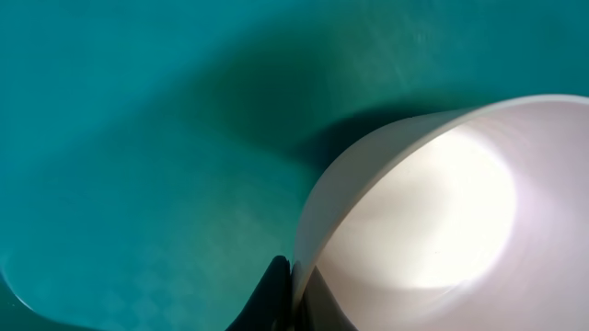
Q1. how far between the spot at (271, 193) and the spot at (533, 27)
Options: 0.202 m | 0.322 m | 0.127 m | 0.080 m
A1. 0.127 m

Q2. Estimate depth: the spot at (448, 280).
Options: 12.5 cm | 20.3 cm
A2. 12.5 cm

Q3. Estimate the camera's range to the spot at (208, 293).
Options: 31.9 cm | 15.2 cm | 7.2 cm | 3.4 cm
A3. 15.2 cm

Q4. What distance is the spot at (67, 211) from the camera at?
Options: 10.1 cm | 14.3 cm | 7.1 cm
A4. 14.3 cm

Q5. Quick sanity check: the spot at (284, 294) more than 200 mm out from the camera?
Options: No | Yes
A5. No

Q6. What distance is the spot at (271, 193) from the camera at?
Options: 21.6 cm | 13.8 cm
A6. 13.8 cm

